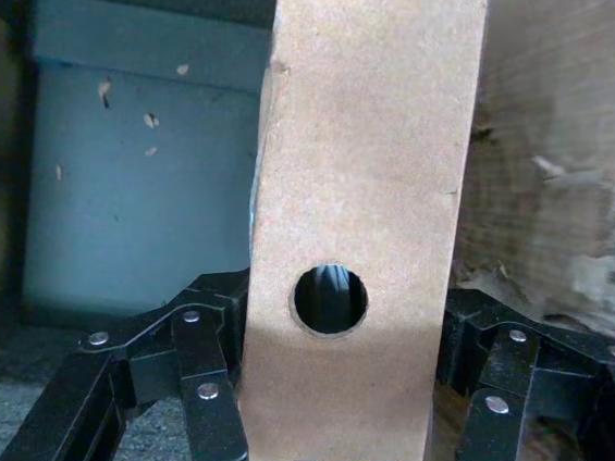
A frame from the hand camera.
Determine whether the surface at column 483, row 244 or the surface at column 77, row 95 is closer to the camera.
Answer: the surface at column 483, row 244
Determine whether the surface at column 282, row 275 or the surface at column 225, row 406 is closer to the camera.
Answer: the surface at column 225, row 406
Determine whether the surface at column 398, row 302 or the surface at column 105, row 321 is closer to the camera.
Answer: the surface at column 398, row 302
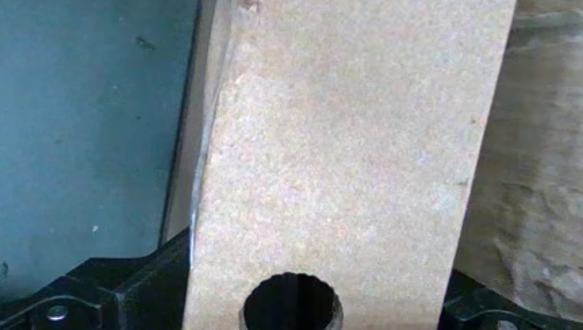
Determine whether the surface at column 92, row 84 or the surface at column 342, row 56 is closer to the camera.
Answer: the surface at column 342, row 56
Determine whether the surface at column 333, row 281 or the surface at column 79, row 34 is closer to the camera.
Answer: the surface at column 333, row 281
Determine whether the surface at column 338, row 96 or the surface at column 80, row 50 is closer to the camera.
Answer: the surface at column 338, row 96
